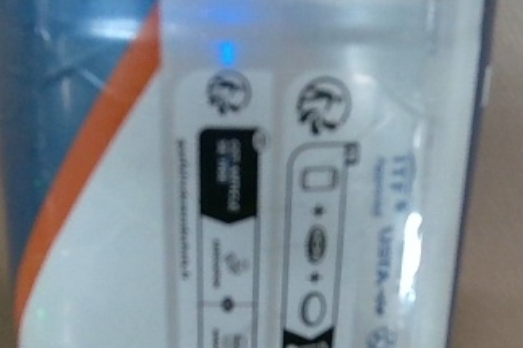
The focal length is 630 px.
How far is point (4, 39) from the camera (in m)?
0.080
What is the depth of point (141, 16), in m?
0.071
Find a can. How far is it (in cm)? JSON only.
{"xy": [240, 33], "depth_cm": 7.1}
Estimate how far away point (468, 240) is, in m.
0.176
